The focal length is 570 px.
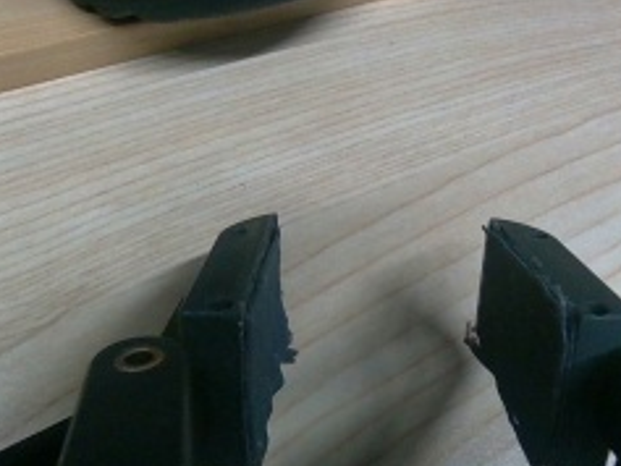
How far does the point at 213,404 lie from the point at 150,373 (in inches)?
0.41

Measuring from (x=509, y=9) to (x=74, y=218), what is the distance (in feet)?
0.456

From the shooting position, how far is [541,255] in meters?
0.082

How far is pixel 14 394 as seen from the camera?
97 mm

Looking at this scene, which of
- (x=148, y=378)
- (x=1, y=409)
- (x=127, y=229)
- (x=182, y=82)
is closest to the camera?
(x=148, y=378)

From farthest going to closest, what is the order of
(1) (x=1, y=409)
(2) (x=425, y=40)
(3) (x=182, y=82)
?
1. (2) (x=425, y=40)
2. (3) (x=182, y=82)
3. (1) (x=1, y=409)

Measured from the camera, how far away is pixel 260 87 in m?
0.142

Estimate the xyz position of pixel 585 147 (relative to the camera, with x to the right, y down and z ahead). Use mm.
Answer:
(72, -22, 146)

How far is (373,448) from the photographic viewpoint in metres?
0.099

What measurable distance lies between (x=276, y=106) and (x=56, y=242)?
0.059m

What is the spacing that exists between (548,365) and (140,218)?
3.25 inches

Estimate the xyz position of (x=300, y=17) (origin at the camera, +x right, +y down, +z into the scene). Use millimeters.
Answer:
(-3, -59, 158)

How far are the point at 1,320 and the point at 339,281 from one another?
63 mm

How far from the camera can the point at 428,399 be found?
0.105m

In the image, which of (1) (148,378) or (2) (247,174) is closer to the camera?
(1) (148,378)

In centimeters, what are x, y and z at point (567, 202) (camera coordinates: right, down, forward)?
(6.2, -0.7, 13.5)

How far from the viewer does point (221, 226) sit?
12.0cm

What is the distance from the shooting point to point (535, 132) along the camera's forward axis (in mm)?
146

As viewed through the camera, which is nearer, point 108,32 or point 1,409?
point 1,409

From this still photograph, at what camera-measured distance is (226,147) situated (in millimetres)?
131

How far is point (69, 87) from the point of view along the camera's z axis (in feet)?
0.441

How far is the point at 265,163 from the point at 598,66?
106mm

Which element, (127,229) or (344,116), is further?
(344,116)
